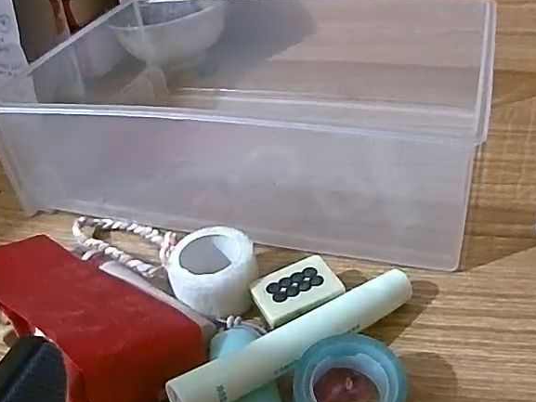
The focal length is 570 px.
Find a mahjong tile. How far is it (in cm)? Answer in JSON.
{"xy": [298, 286], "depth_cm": 23.3}
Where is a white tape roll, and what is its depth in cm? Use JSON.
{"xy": [210, 262], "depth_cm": 25.0}
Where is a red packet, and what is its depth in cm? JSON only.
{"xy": [84, 309], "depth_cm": 21.2}
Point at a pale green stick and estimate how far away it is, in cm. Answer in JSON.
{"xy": [290, 346], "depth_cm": 19.9}
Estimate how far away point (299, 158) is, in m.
0.235
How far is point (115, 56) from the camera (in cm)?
37.9
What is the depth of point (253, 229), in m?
0.273
